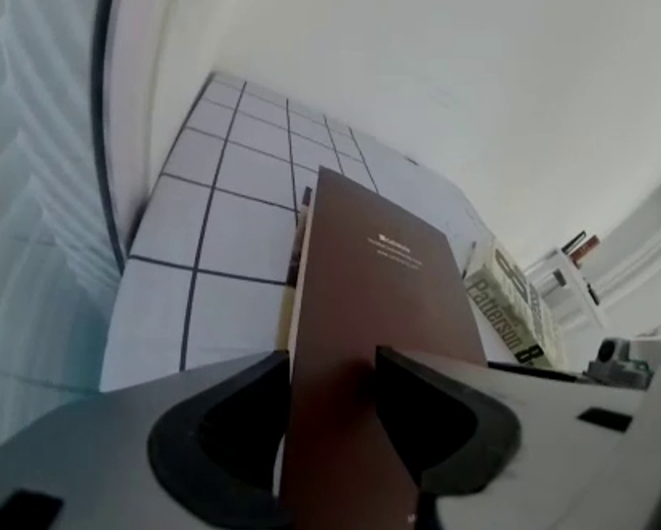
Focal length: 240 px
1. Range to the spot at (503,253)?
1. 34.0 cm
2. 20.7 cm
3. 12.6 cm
1.
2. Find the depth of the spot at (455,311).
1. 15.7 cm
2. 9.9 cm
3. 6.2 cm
1.
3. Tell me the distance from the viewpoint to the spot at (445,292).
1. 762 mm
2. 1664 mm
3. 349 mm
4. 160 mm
4.
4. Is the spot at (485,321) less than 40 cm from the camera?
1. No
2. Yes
2.
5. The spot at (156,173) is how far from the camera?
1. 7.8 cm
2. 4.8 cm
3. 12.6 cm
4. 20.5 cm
3.
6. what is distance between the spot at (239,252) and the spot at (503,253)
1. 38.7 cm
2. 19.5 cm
1.
